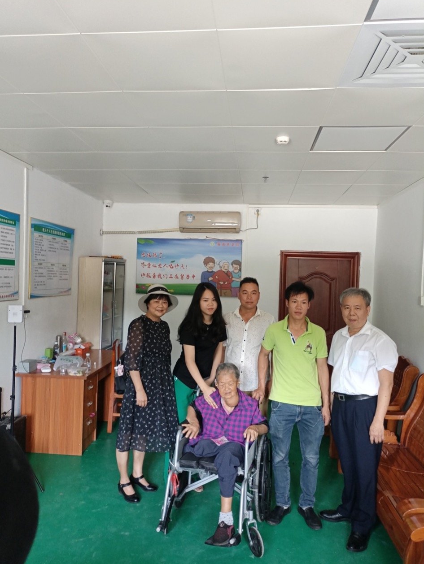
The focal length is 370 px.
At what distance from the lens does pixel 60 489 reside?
2.68 m

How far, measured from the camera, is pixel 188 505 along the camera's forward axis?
253 centimetres

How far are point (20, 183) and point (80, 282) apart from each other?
1.36 m

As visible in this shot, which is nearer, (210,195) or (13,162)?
(13,162)

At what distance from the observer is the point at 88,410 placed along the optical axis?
3342 mm

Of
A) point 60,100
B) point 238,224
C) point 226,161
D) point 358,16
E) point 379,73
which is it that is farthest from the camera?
point 238,224

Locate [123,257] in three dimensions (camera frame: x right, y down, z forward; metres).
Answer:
(-1.18, -0.33, 4.96)

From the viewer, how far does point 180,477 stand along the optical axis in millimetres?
2524

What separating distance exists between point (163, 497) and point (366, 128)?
2.78 metres

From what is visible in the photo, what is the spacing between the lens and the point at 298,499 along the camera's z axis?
2.69 meters

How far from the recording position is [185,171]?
10.9ft

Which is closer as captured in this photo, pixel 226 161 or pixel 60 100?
pixel 60 100

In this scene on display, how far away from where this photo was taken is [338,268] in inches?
185

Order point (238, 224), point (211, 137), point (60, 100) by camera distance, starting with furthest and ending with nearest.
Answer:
point (238, 224) > point (211, 137) > point (60, 100)

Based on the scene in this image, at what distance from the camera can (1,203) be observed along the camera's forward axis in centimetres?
292

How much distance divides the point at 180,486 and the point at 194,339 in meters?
0.98

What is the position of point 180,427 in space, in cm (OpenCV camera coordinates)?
(-19, 88, 227)

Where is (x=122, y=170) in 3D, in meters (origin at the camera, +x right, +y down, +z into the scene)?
(-0.81, -1.01, 3.37)

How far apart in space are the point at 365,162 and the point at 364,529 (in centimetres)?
252

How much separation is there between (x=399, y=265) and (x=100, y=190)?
3.30 metres

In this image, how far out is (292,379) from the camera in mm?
2325

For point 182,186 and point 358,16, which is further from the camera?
point 182,186

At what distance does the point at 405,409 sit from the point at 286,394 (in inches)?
53.4
